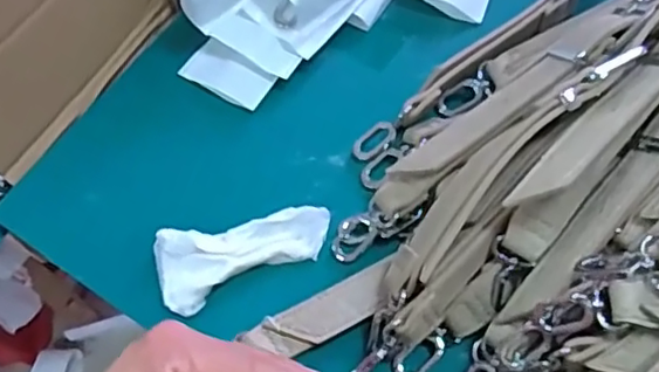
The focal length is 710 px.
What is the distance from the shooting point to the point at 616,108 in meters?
0.348

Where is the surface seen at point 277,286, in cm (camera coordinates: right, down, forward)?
(-2.9, 5.6, 39.7)

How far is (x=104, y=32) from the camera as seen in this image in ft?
1.460

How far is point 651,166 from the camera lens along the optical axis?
34.9 centimetres

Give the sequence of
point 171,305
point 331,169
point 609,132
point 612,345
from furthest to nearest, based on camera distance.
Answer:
point 331,169
point 171,305
point 609,132
point 612,345

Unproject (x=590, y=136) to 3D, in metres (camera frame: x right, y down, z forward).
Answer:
(0.127, -0.024, 0.342)

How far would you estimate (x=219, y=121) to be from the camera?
441 mm

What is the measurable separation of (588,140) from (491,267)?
8.1 centimetres

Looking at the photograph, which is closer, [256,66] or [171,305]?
[171,305]

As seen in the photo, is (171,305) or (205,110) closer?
(171,305)

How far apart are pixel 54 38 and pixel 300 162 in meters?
0.163

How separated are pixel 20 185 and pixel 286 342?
190 mm

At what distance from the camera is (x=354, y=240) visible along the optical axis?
0.397 meters

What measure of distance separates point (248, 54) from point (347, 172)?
105mm

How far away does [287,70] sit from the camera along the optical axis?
0.452 m

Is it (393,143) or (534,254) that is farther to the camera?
(393,143)

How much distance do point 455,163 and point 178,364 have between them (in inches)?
7.27

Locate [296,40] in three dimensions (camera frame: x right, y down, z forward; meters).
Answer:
(-0.021, -0.093, 0.452)

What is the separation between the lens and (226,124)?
1.446 feet

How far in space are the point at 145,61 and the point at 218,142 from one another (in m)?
0.080

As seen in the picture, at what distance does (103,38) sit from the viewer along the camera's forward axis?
1.463 feet

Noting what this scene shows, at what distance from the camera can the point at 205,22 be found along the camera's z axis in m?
0.452

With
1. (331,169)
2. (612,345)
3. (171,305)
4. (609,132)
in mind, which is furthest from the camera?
(331,169)
